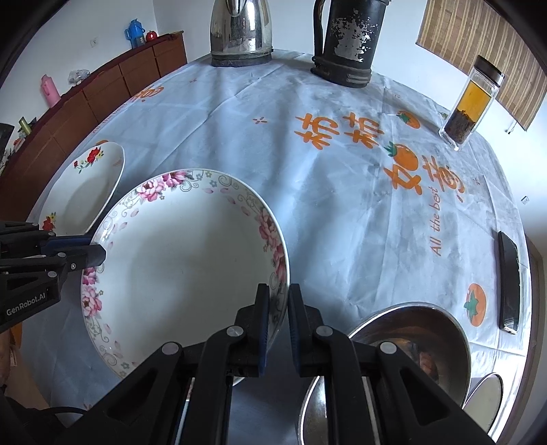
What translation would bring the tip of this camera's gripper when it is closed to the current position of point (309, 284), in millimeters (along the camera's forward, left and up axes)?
(34, -26, -3)

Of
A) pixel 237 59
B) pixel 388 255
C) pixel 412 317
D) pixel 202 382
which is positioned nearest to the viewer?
pixel 202 382

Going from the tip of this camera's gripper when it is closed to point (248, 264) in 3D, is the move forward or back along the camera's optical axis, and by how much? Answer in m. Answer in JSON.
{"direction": "forward", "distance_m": 0.021}

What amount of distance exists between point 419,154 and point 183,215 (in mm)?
330

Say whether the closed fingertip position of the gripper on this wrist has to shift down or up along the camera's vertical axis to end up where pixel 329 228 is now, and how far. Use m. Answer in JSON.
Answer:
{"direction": "up", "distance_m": 0.043}

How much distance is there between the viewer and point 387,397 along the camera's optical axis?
0.04 m

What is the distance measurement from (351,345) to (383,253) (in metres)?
0.14

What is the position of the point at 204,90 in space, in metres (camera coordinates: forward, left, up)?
(0.308, 0.132, 0.270)

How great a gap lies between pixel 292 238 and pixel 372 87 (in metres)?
0.44

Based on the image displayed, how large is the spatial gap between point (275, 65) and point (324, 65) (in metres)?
0.13

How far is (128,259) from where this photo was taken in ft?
0.50

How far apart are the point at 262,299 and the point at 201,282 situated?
72mm

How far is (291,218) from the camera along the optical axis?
19.0 cm

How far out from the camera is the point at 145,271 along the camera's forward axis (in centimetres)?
15.4

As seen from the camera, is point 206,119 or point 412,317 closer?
point 412,317

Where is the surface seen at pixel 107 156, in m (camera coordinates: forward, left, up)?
(0.204, 0.230, 0.109)

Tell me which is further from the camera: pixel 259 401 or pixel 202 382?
pixel 259 401

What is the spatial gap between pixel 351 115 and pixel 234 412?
392 mm

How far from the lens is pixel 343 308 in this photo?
155 mm

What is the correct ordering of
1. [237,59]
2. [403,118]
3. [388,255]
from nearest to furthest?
[388,255] → [403,118] → [237,59]

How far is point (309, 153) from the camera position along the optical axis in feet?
0.75

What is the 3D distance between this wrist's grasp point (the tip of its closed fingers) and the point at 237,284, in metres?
0.03

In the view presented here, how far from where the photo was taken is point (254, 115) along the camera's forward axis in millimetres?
263

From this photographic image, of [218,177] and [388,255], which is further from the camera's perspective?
[388,255]

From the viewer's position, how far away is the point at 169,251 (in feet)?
0.53

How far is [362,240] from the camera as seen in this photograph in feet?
0.60

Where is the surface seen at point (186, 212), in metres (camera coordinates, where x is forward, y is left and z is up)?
(0.168, 0.076, 0.020)
